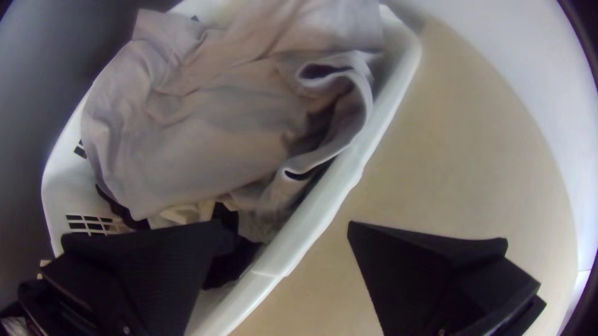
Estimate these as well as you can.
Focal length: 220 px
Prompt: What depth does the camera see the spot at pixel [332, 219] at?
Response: 16.4 cm.

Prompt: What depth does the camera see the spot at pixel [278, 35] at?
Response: 26.2 cm.

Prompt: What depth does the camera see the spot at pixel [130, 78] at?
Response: 29.4 cm.

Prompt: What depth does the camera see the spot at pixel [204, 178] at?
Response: 22.2 cm.

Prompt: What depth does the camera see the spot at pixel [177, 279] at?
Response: 6.5 cm.

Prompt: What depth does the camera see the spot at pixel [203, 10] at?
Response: 31.4 cm.

